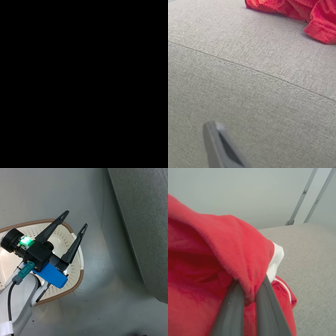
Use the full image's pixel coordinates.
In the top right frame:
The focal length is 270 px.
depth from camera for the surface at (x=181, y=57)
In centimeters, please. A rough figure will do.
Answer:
I'd say 34 cm.
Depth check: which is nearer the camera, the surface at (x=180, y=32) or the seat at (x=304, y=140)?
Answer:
That would be the seat at (x=304, y=140).
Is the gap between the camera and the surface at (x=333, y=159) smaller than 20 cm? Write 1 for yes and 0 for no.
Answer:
0
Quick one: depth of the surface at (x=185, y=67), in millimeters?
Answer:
That's 333 mm.
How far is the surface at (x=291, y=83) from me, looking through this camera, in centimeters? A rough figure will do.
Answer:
It's roughly 32 cm from the lens.
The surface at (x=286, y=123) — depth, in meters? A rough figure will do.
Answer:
That's 0.31 m.
